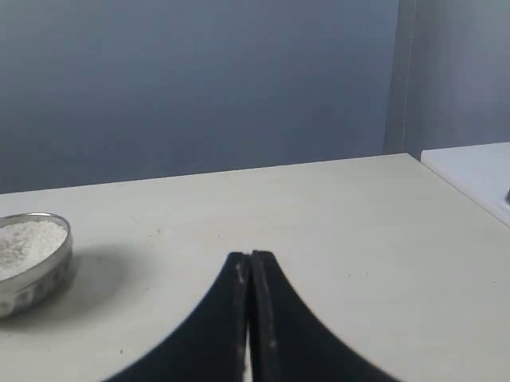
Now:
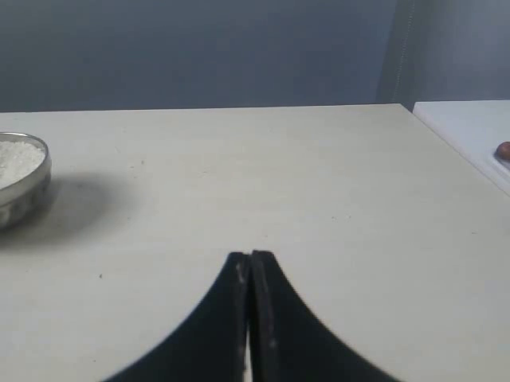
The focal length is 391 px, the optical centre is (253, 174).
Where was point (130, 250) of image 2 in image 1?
[149, 322]
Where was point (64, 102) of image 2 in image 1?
[83, 176]
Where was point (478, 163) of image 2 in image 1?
[490, 208]
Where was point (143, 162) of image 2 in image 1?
[159, 231]
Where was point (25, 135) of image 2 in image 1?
[48, 214]
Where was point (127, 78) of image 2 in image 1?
[143, 149]
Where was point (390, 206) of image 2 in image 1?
[405, 259]
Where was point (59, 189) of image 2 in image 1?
[79, 263]
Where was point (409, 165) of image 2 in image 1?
[422, 215]
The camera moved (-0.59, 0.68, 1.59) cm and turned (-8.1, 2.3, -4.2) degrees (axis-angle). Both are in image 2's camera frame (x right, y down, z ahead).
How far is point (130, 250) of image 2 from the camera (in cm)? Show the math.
Same point in image 1: (149, 322)
Lens distortion: small
Corrected for the turn = (149, 322) rotated by (8.1, -2.3, 4.2) degrees = (128, 255)
Disparity in y = 255 - 250 = 5 px, too small to triangulate
Depth ≈ 38.3 cm
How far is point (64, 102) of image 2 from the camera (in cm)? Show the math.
Same point in image 1: (83, 176)
Lens distortion: small
Corrected for the turn = (83, 176) rotated by (8.1, -2.3, 4.2) degrees = (64, 106)
Disparity in y = 106 - 102 = 4 px, too small to triangulate
Depth ≈ 86.9 cm
